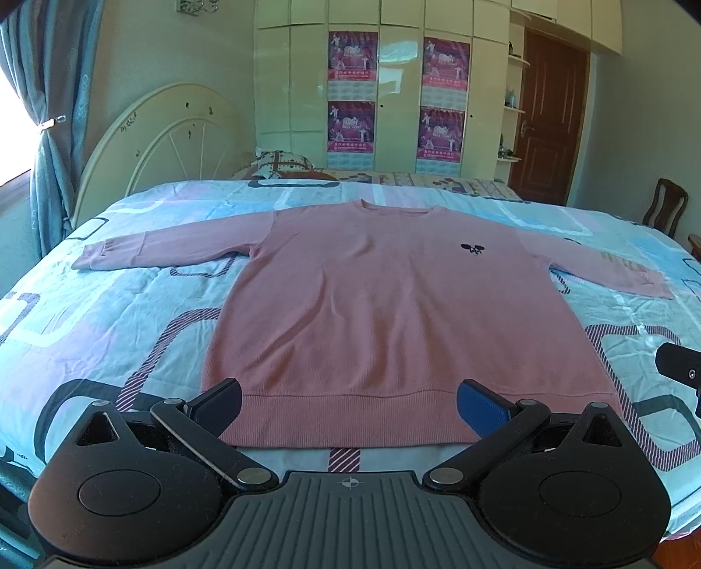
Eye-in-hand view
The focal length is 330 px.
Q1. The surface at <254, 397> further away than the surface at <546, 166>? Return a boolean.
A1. False

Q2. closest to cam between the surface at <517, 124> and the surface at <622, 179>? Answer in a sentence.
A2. The surface at <622, 179> is closest.

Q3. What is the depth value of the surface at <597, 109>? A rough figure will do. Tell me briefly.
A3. Approximately 2.3 m.

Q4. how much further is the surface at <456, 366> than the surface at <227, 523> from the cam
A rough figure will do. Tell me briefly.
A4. Looks like 0.3 m.

